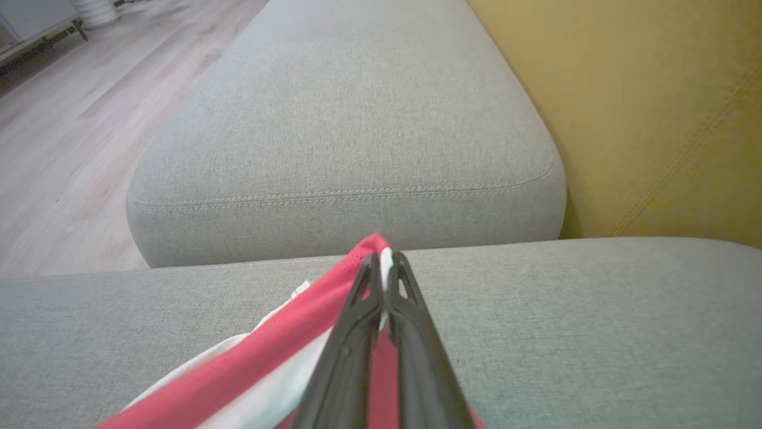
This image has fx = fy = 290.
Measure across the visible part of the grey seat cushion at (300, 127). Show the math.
Physical size ≈ 49.3 cm
Edge pixels: (157, 137), (536, 111)
Apparent size = √((536 − 157)² + (137 − 111)²) = 380 px
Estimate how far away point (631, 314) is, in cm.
18.0
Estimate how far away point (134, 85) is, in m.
1.334
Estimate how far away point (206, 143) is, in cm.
34.8
